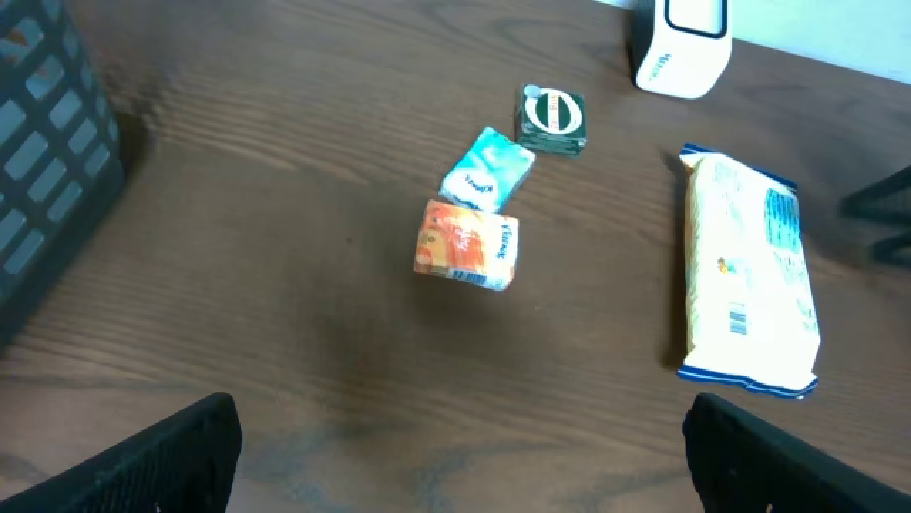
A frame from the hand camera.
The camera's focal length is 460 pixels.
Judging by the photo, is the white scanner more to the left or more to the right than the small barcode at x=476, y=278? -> right
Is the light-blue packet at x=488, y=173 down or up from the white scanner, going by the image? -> down
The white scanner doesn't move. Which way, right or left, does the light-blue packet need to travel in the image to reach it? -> right
